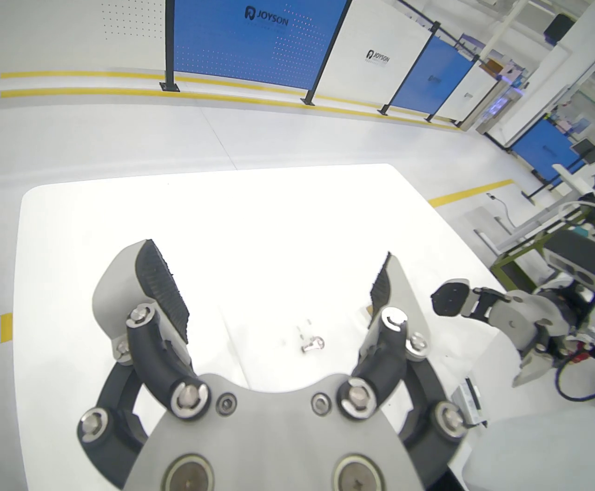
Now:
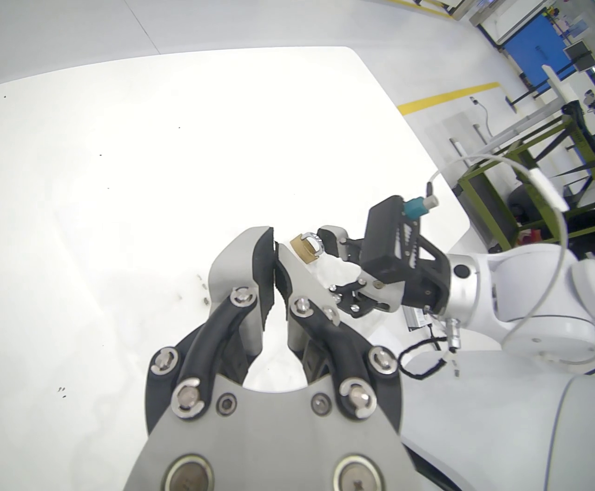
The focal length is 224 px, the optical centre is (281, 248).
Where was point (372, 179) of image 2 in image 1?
[422, 262]
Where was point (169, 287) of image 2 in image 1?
[277, 335]
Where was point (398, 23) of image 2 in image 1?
[413, 138]
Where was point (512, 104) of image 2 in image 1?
[529, 197]
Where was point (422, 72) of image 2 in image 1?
[439, 174]
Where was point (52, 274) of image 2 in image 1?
[195, 314]
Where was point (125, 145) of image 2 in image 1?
[248, 226]
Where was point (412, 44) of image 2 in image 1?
[427, 153]
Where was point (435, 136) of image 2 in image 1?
[459, 227]
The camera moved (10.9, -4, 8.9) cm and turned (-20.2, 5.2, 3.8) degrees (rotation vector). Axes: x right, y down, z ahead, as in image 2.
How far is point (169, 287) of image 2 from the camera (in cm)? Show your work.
Match in image 1: (277, 335)
Lens distortion: small
Corrected for the turn = (277, 335) rotated by (20.2, -5.2, -3.8) degrees = (260, 253)
Parallax in x = 260 - 169 = 91 px
Pixels from centre = 260 - 281 = -21 px
Depth = (focal length · move right - pixels from centre · move ahead) / parallax = (224 · 10.9 - (-21) · 8.9) / 91 = (2441.6 - (-186.9)) / 91 = 2628.5 / 91 = 28.9 cm
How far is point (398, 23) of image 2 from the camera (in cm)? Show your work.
Match in image 1: (413, 138)
Lens distortion: too large to triangulate
Estimated depth ≈ 230.1 cm
